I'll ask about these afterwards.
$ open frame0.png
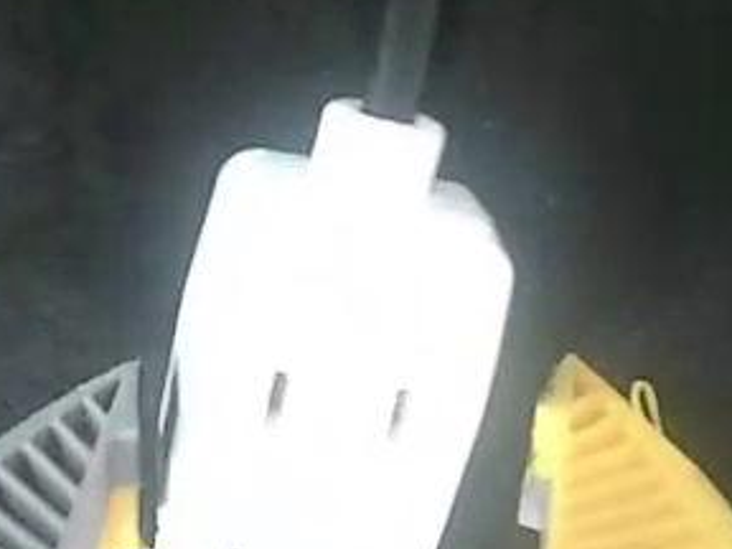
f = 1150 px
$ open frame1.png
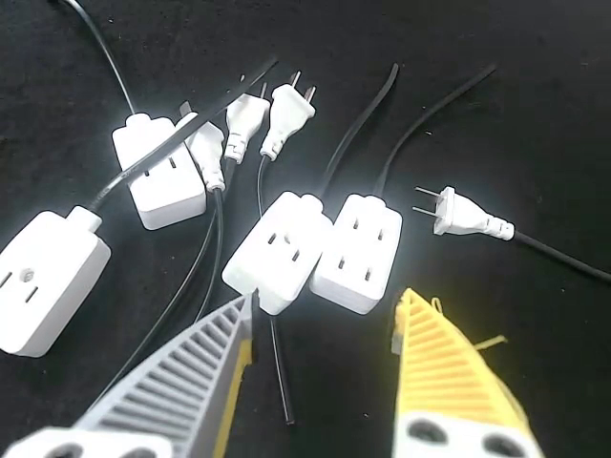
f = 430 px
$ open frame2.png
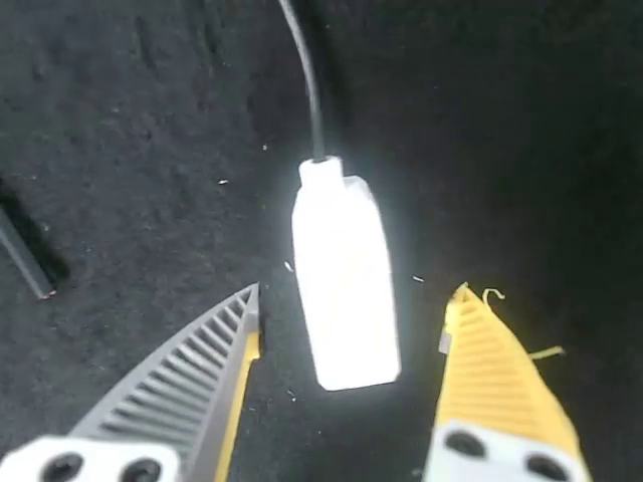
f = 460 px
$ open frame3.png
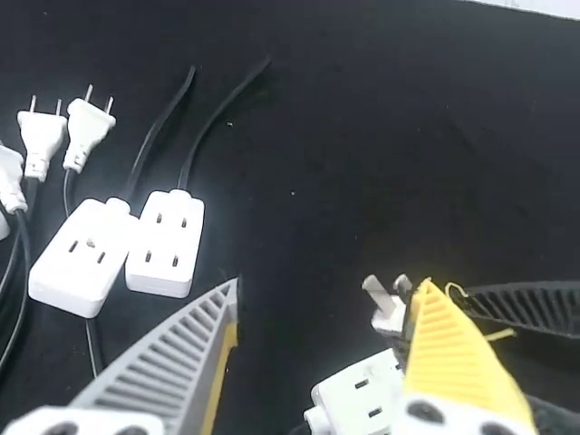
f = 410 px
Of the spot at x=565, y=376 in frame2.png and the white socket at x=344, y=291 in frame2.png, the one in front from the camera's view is the white socket at x=344, y=291 in frame2.png.
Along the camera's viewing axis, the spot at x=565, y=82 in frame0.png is 118 millimetres out.
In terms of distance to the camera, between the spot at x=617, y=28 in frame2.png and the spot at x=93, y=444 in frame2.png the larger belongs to the spot at x=617, y=28 in frame2.png.
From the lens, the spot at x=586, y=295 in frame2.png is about 141 millimetres away.
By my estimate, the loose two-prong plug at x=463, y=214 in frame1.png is 217 millimetres from the camera.
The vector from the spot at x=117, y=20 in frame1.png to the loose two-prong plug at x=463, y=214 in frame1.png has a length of 234 millimetres.
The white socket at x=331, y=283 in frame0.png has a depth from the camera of 109 millimetres.
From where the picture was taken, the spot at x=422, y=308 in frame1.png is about 118 millimetres away.
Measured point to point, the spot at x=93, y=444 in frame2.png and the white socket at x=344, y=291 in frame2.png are 65 millimetres apart.
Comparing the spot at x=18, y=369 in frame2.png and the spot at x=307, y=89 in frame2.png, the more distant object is the spot at x=18, y=369 in frame2.png.
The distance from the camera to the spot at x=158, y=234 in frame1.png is 202 millimetres.
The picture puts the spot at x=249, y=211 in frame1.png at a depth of 215 millimetres.
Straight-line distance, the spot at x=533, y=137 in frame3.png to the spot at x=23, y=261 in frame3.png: 370 millimetres.
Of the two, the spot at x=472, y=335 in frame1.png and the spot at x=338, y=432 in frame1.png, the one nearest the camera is the spot at x=338, y=432 in frame1.png.
